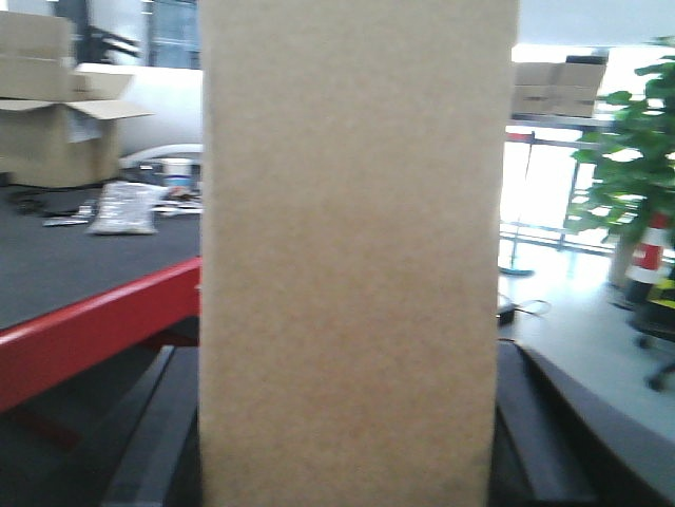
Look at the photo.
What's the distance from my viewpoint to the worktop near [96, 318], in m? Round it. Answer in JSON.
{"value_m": 0.87}
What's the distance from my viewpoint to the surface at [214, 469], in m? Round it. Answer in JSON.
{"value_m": 0.08}
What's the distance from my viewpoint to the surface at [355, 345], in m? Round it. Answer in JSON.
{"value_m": 0.08}
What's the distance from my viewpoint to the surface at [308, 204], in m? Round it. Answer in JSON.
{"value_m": 0.08}
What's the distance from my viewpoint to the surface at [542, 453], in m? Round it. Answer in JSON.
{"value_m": 0.08}
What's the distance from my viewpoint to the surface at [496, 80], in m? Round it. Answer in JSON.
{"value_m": 0.08}
